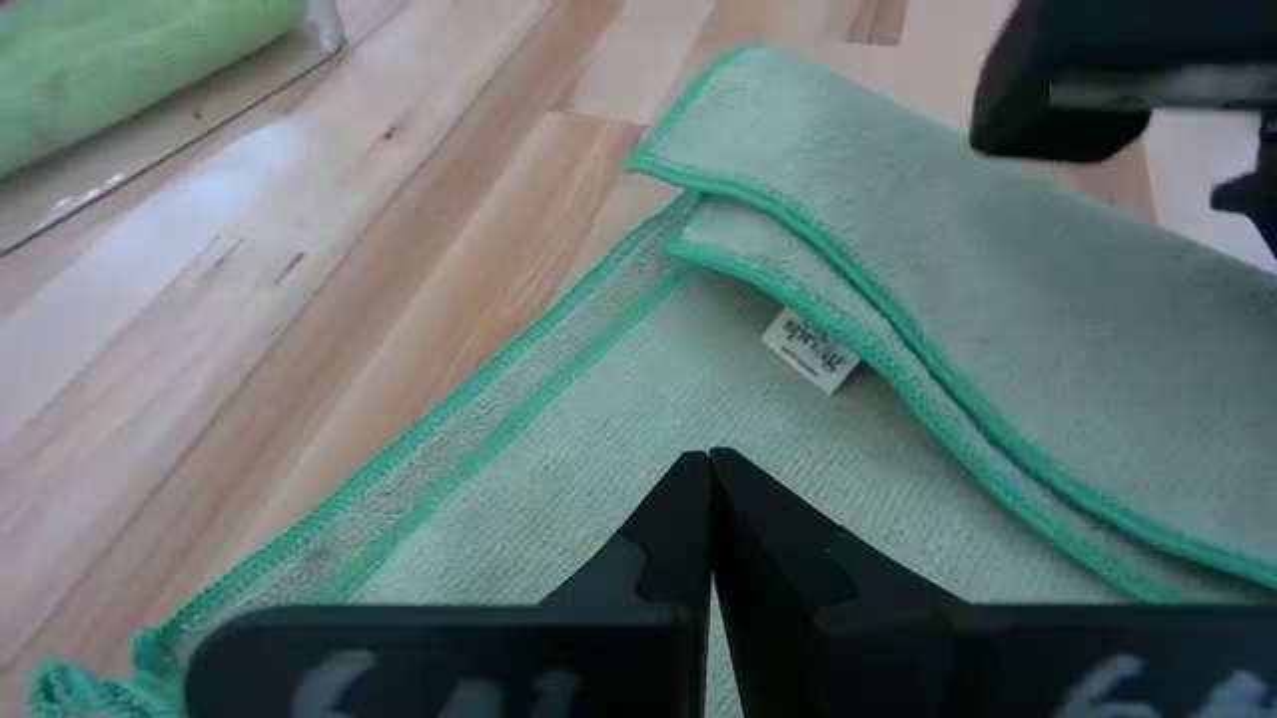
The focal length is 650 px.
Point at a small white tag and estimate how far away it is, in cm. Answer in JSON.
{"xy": [819, 358], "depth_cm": 17.6}
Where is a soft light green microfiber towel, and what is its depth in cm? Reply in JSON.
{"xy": [1034, 447], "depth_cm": 14.9}
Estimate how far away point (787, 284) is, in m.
0.160
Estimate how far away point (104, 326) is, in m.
0.206
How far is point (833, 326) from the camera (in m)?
0.157
